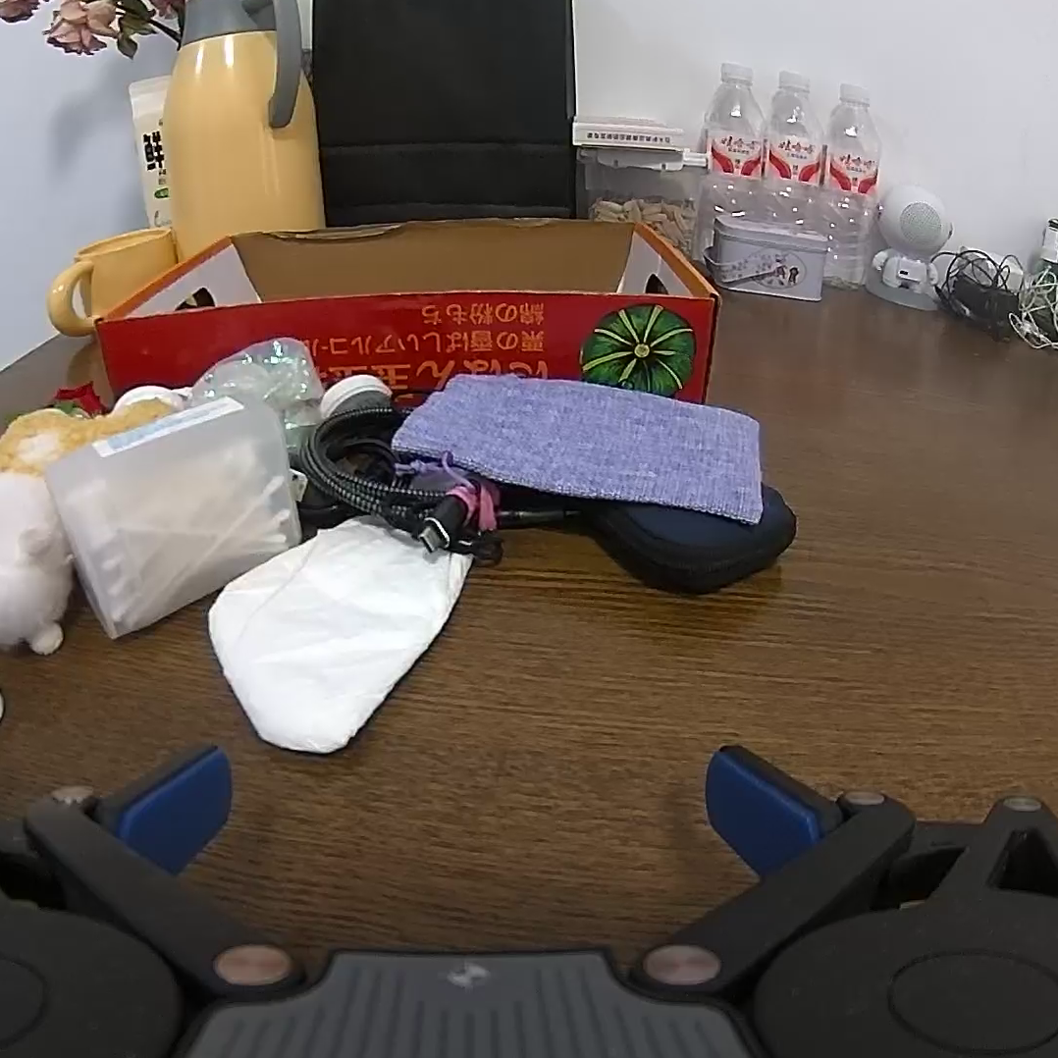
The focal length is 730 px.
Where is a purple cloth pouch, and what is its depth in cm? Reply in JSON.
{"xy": [543, 435], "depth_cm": 28.8}
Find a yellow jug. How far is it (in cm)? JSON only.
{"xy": [237, 112], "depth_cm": 48.5}
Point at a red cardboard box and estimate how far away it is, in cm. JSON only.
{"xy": [417, 302], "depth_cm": 33.1}
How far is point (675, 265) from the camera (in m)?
0.395
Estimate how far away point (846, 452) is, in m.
0.348
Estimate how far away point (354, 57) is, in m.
0.566
